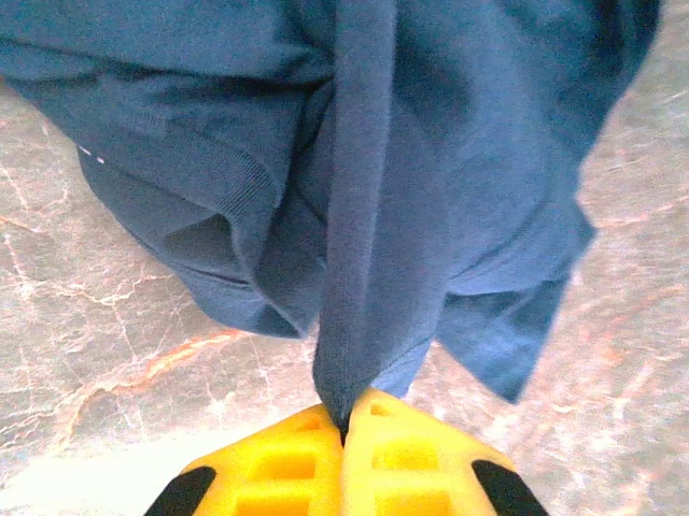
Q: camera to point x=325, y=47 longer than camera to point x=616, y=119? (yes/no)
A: No.
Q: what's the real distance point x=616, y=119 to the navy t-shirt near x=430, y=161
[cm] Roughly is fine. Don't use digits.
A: Sixteen centimetres.
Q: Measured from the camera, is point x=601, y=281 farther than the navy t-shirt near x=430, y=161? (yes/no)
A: Yes.
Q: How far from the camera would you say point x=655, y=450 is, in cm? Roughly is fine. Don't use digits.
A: Twenty-four centimetres.
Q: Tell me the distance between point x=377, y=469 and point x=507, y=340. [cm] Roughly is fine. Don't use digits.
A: Fifteen centimetres.
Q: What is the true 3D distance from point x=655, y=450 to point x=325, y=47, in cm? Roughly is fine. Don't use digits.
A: Twenty-eight centimetres.
